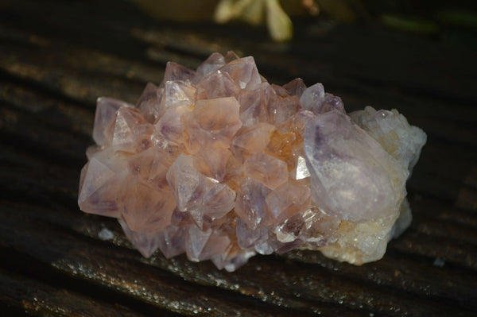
(1) How wide is the mineral specimen seen at (250, 167), so I know how far to open the claw, in cm? Digits only.
Solution: 5.2
(2) What's the biggest dimension of the mineral specimen seen at (250, 167), in cm? Digits only.
Solution: 7.8
(3) please estimate depth for the mineral specimen seen at (250, 167)
Report lengths in cm. Digits only.
Solution: 20.1
